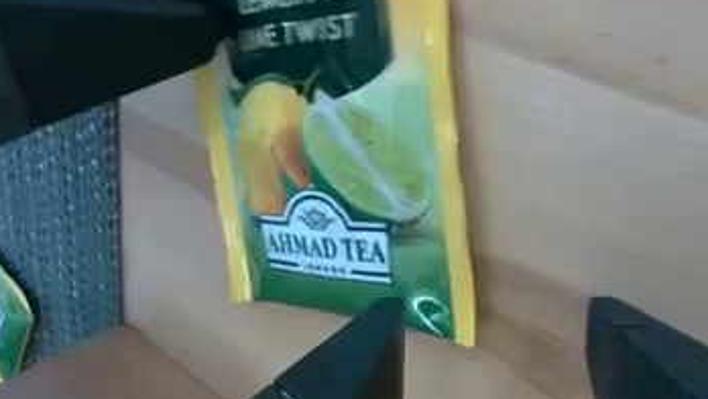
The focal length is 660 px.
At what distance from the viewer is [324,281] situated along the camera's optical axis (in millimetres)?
141

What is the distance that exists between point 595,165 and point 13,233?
8.25 inches

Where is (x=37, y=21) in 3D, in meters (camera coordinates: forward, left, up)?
(0.135, 0.059, 0.034)

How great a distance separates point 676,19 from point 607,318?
0.142ft

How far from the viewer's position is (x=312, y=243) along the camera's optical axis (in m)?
0.14

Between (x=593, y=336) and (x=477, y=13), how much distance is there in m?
0.06

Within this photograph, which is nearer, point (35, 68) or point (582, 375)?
point (582, 375)

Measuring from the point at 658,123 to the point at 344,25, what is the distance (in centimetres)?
5.7

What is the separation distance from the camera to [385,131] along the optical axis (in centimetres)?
12.1

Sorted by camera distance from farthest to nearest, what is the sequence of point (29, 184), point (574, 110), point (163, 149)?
point (29, 184), point (163, 149), point (574, 110)

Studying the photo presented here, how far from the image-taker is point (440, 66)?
110 millimetres

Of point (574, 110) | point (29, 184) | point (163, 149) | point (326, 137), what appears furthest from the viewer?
point (29, 184)

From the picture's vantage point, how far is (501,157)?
110 mm

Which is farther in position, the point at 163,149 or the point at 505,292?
the point at 163,149

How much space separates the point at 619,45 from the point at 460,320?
0.06 metres

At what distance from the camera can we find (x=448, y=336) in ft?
0.41

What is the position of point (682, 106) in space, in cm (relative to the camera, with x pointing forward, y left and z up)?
(8.9, -4.7, 1.3)

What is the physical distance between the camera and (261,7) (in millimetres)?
134

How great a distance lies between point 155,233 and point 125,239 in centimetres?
1.6

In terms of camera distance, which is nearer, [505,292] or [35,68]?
[505,292]

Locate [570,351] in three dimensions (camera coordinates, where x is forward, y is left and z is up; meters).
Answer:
(0.112, -0.038, -0.027)

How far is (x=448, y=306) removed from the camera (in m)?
0.12

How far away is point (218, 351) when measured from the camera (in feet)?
0.61
